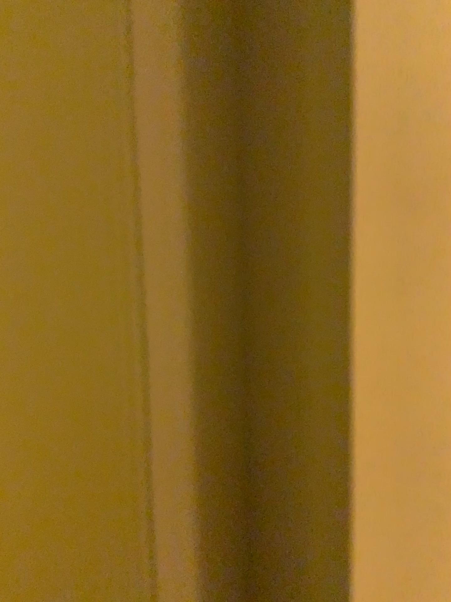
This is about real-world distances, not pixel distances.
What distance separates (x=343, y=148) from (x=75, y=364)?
1.19 ft

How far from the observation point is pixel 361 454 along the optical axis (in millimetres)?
555

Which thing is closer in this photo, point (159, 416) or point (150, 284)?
point (150, 284)

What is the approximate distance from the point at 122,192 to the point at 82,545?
1.37 ft

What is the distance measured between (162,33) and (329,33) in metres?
0.15

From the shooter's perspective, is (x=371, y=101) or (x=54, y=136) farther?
(x=54, y=136)

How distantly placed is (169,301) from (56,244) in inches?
6.3

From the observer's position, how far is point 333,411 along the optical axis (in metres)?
0.50

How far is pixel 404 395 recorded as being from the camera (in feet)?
2.07

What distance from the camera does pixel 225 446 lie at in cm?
53

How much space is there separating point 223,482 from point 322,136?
1.21ft

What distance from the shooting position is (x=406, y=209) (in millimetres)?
599

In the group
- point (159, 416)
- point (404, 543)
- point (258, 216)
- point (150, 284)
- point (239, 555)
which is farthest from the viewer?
point (404, 543)

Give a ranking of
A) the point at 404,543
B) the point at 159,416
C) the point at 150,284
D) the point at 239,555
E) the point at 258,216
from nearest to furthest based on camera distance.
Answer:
the point at 150,284
the point at 159,416
the point at 258,216
the point at 239,555
the point at 404,543

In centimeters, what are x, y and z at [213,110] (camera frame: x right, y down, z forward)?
(-1, -19, 52)

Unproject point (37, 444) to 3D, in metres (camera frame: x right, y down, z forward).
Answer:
(-0.24, 0.19, 0.65)

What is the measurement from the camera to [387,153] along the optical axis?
0.48 metres

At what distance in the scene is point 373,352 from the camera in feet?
1.62

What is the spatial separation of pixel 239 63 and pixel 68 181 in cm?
21

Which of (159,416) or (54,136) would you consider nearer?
(159,416)

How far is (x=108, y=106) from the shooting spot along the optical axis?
1.56 ft

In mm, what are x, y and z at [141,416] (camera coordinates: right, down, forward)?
(-82, 120, 500)

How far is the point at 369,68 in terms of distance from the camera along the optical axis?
50 centimetres
